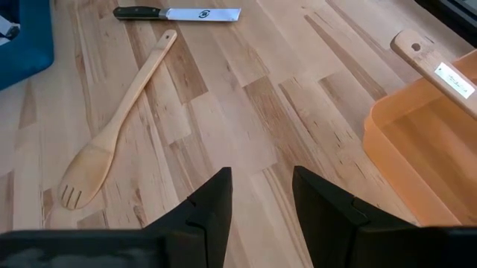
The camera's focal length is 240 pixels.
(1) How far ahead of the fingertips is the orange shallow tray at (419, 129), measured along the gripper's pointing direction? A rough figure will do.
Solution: roughly 158 mm
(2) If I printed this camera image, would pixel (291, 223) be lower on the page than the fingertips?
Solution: yes
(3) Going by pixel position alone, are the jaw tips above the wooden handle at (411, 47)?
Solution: no
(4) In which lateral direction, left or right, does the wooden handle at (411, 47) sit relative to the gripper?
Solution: right
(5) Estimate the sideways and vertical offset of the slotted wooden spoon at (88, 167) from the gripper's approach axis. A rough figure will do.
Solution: 220 mm left / 101 mm down
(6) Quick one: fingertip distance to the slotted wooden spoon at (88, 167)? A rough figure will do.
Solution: roughly 307 mm
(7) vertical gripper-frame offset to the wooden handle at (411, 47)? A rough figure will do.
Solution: 52 mm up
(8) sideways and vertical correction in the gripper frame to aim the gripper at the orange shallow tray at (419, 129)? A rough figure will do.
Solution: 187 mm right / 35 mm down
